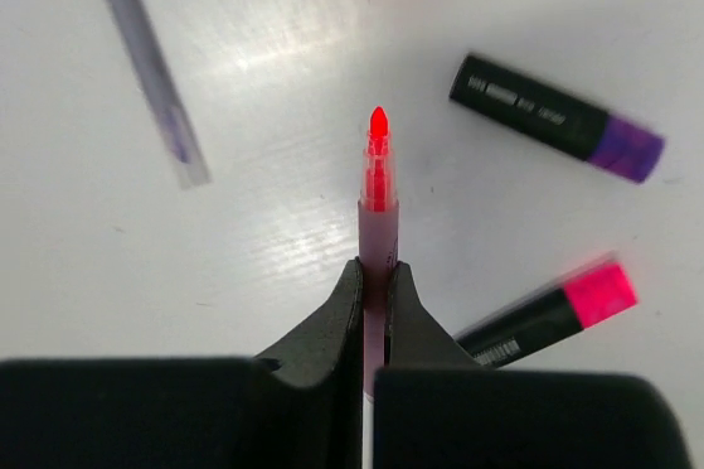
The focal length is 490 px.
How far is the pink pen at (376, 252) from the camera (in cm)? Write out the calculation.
Real span ≈ 1.1 cm
Opposite edges: (359, 252), (397, 252)
Span in the image = 397 − 359 = 38 px
Depth = focal length × real span ÷ span in the image = 490 × 1.1 ÷ 38 = 14.2 cm
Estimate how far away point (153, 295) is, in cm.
25.9
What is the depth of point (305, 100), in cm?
23.3
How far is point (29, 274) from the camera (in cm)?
25.3
